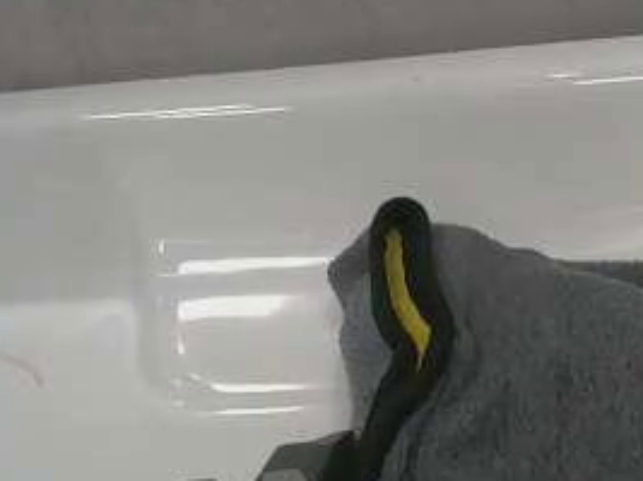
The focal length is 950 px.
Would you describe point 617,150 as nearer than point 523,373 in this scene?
No

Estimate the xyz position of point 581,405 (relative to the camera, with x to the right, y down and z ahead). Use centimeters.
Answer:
(5.5, 3.5, 19.6)

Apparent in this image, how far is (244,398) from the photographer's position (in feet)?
0.92

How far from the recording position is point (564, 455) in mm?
187

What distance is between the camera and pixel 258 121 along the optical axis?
29.8cm

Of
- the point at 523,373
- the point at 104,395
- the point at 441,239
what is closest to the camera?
the point at 523,373

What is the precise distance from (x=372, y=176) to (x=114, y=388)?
10.2cm

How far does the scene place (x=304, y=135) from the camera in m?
0.29

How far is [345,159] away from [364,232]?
3.4cm

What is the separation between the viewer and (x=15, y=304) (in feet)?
1.09

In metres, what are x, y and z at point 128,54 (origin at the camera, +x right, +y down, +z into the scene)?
(-0.061, -0.060, 0.316)

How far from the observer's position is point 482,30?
29.8 cm

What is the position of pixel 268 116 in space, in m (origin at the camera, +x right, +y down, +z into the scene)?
(-0.016, -0.038, 0.298)

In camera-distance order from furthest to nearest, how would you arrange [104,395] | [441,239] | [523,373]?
[104,395] > [441,239] > [523,373]

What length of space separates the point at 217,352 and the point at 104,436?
0.04 m

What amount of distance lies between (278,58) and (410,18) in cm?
4.5

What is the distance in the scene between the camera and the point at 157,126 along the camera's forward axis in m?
0.30

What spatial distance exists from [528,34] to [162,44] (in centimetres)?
11.7

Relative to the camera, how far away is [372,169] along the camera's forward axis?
29.0 cm

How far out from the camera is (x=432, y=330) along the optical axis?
0.721 ft

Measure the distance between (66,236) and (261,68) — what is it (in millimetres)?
83

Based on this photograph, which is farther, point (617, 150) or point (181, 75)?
point (181, 75)
